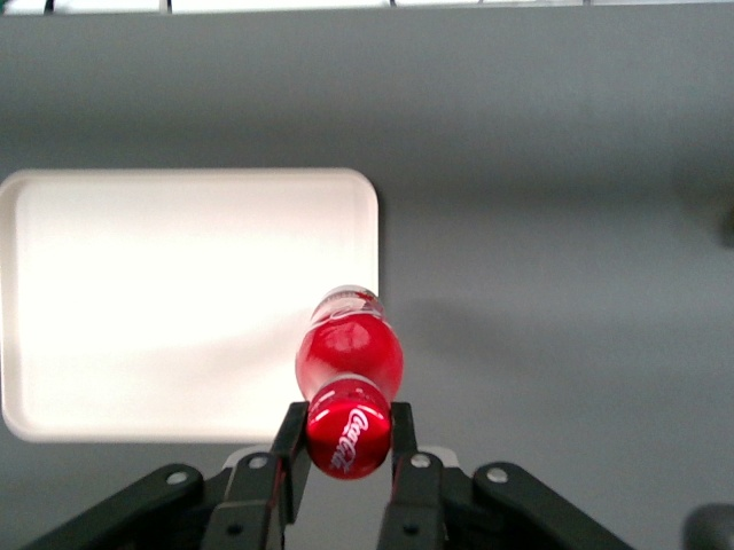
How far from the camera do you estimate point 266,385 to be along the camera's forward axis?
446mm

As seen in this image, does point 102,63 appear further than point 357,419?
Yes

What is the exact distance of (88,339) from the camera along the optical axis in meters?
0.444

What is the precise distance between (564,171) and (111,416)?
520mm

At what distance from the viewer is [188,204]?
17.24 inches

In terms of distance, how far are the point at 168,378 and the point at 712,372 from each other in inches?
21.85

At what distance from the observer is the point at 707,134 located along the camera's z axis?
437mm

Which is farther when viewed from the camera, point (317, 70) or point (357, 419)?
point (317, 70)

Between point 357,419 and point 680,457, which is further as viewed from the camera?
point 680,457

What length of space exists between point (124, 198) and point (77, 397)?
0.682 feet

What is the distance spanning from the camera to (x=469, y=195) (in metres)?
0.438

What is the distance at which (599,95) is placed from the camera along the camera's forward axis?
435mm

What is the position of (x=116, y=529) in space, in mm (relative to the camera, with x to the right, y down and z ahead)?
(-50, 50, 85)

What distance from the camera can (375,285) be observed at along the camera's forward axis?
0.438 metres

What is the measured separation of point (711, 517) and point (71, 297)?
693 mm

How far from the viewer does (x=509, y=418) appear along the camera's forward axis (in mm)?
448

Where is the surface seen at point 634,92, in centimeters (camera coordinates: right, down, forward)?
(26.1, -18.2, 43.5)
